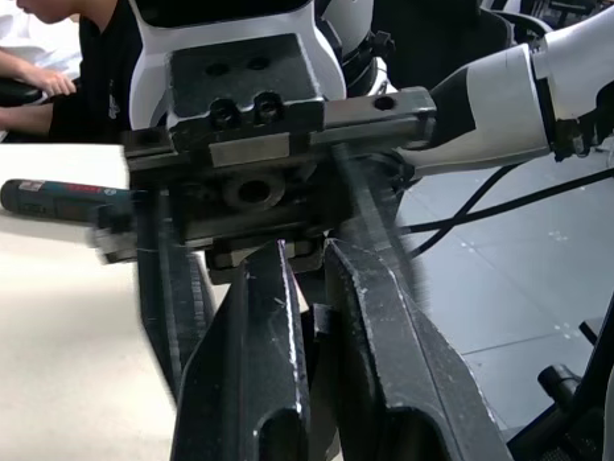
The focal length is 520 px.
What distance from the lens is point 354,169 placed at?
13.0 centimetres

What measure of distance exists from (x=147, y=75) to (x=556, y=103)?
0.817 ft

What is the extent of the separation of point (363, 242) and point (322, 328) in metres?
0.044

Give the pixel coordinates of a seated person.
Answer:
(0, 4)

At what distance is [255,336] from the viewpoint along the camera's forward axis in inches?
2.63

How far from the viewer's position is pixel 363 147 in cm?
13.1

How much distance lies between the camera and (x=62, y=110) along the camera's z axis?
103.6 centimetres

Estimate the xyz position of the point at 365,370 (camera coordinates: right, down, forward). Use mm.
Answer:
(7, 17, 64)

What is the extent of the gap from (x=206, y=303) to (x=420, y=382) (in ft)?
0.203

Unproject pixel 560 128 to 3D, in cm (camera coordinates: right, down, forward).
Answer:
(14.5, -5.9, 30.8)

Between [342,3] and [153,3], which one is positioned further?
[342,3]

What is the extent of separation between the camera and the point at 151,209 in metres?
0.121

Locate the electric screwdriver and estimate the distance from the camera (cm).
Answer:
(60, 196), 48.6 cm

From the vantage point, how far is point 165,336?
0.337ft

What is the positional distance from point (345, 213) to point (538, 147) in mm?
226

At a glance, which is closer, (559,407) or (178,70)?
(178,70)

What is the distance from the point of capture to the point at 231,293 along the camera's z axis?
0.077 meters

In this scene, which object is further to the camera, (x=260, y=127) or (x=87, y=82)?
(x=87, y=82)

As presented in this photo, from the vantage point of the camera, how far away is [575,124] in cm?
30.5
